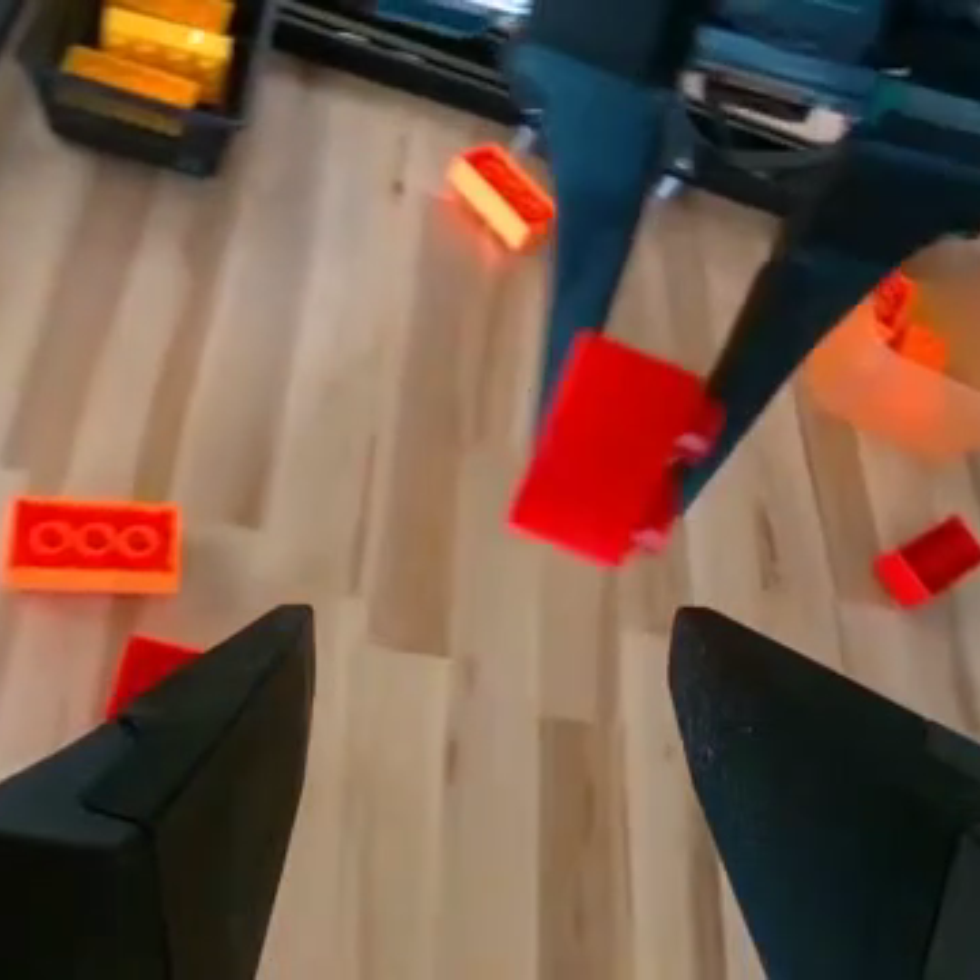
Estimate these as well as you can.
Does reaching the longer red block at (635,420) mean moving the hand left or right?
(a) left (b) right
(b) right
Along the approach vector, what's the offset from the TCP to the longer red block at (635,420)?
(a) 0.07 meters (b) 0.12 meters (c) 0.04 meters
(c) 0.04 meters
